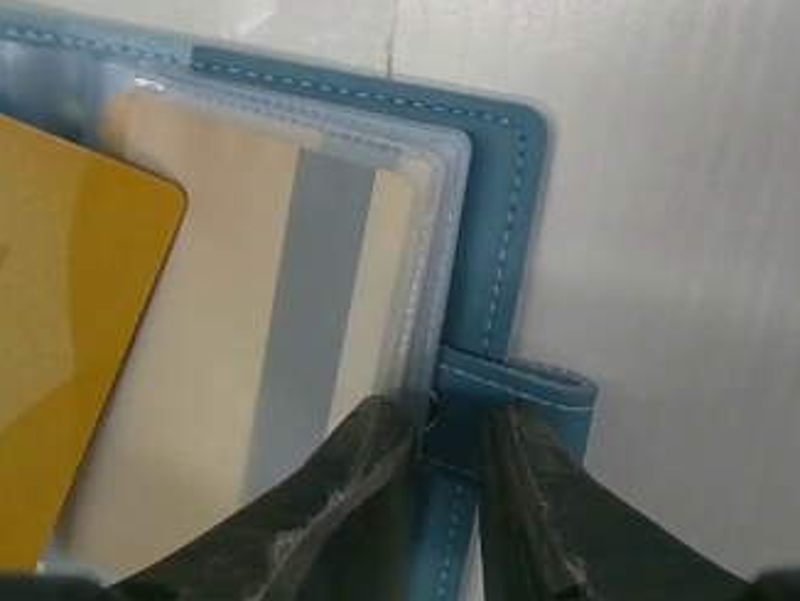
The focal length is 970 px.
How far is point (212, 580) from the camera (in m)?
0.077
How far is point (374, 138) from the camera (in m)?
0.143
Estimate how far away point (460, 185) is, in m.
0.146
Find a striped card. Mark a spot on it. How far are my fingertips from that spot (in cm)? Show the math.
Where the fingertips would meet: at (446, 422), depth ≈ 14.9 cm
Striped card: at (285, 369), depth ≈ 15.5 cm
Ahead = object depth − fingertip depth = 15.5 − 14.9 = 0.6 cm
Right of the fingertips ≈ -2.6 cm
Down from the fingertips ≈ -0.8 cm
Distance = √(ahead² + right² + down²) = √(0.6² + (-2.6)² + (-0.8)²) = 2.8 cm
